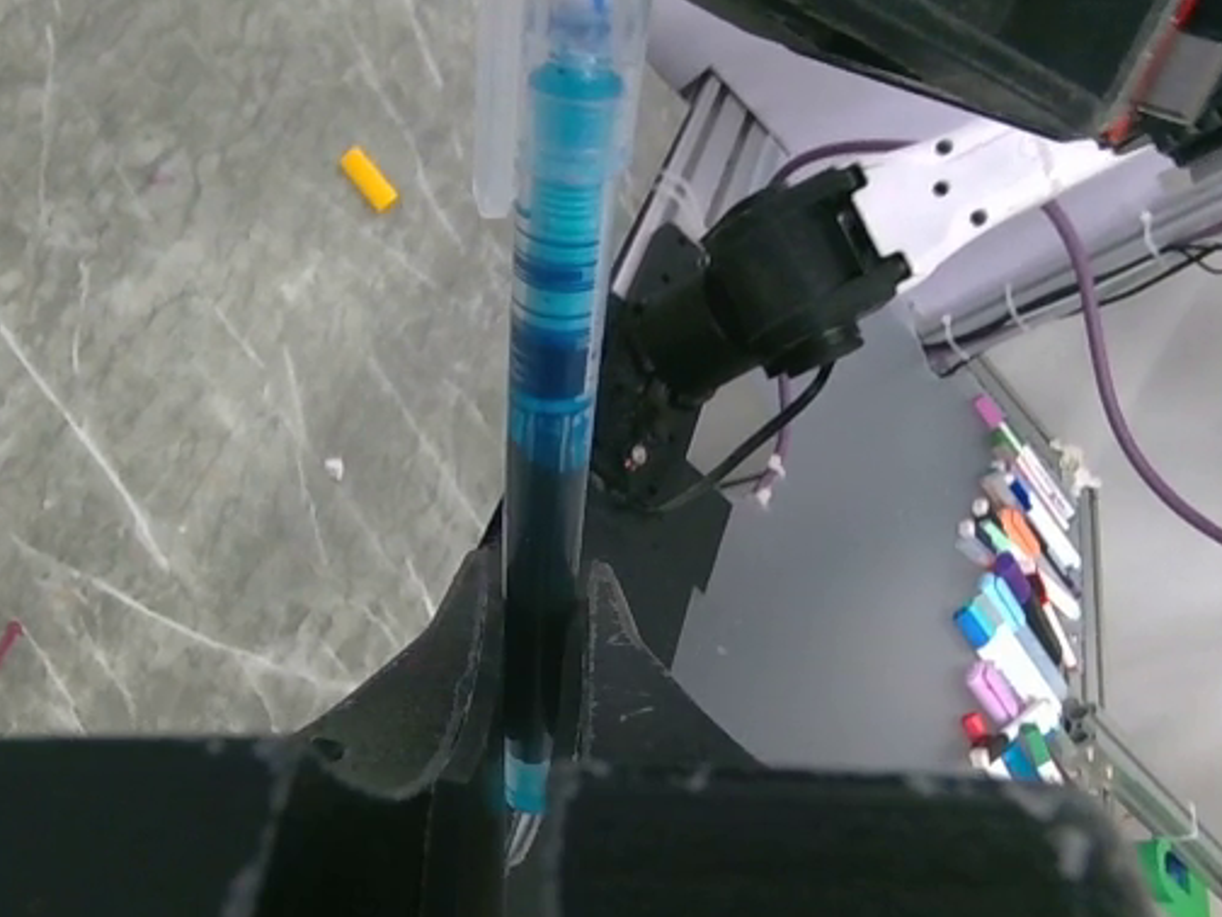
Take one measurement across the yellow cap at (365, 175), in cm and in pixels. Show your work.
Real size: about 3.1 cm
Edge pixels: (346, 151), (389, 204)
Apparent size = sqrt((389 - 346)^2 + (204 - 151)^2) = 68 px
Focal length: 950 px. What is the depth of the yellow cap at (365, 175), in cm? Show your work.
Depth = focal length * real size / apparent size = 950 * 3.1 / 68 = 43.3 cm
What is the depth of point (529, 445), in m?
0.10
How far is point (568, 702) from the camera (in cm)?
9.1
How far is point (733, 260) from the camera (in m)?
0.45
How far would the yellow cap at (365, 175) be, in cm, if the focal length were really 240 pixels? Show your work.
Depth = focal length * real size / apparent size = 240 * 3.1 / 68 = 10.9 cm
